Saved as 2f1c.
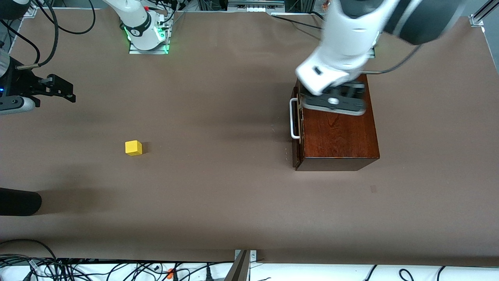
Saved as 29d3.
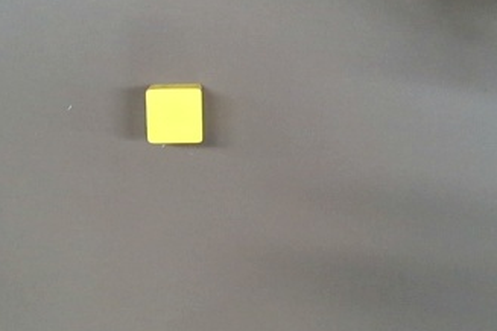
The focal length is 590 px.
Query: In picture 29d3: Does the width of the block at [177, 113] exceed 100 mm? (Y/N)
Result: N
